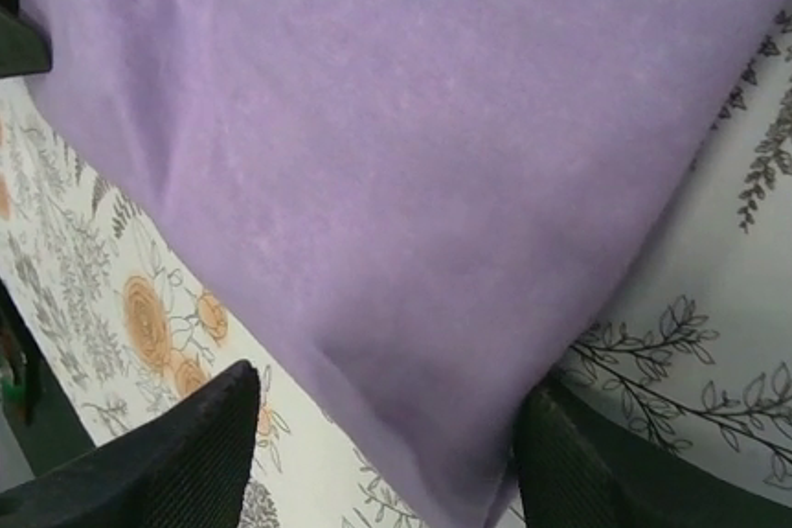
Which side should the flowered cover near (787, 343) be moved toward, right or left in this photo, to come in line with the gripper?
Left

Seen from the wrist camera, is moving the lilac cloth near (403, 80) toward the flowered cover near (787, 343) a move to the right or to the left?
Right

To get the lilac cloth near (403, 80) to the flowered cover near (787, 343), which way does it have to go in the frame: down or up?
Down

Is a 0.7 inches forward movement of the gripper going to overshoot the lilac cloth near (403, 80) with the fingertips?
Nope

